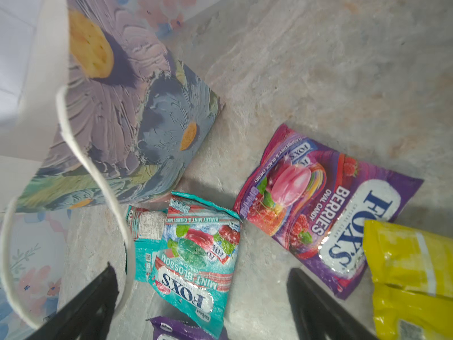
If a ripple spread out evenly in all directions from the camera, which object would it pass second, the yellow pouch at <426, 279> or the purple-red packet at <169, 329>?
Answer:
the purple-red packet
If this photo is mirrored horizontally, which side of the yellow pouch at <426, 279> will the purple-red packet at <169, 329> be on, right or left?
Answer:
right
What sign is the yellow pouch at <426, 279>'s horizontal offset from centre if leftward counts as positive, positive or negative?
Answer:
negative
